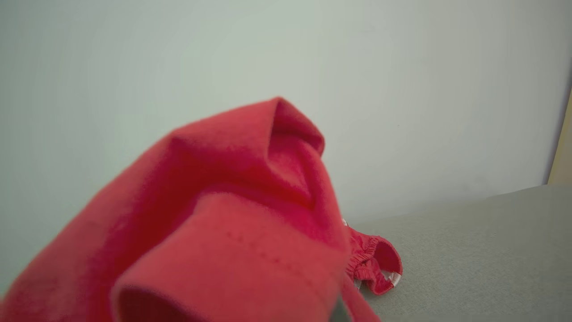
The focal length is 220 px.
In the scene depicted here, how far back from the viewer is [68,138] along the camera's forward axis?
55.5 cm

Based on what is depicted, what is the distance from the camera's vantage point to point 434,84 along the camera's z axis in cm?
69.1

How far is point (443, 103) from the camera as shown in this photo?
717 millimetres

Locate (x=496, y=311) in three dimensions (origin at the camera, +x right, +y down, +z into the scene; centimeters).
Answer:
(25.9, 16.3, 25.1)

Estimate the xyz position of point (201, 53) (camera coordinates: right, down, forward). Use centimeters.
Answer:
(-21.9, -32.5, 56.3)

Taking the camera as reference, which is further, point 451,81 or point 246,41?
point 451,81

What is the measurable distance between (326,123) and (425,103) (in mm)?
345

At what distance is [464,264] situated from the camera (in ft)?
1.09

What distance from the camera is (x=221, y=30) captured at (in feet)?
1.82

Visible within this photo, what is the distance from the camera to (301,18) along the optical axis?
0.58 m

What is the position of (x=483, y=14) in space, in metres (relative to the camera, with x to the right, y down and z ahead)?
(0.633, -0.525, 0.650)

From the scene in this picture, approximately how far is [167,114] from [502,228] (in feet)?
2.66

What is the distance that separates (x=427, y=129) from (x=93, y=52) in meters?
0.99

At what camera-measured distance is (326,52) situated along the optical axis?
0.61m

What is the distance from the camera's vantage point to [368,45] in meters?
0.62

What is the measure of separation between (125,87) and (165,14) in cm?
21.0

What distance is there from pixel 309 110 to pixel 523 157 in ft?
3.13

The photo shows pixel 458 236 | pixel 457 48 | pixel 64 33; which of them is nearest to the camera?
pixel 458 236

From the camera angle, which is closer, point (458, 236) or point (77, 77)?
point (458, 236)

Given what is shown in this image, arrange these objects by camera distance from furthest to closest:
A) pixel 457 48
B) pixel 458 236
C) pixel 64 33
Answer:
pixel 457 48 > pixel 64 33 > pixel 458 236

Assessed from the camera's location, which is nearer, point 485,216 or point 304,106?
point 485,216

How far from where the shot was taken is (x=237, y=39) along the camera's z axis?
568 mm

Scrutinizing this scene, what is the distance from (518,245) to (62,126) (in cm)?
103.0
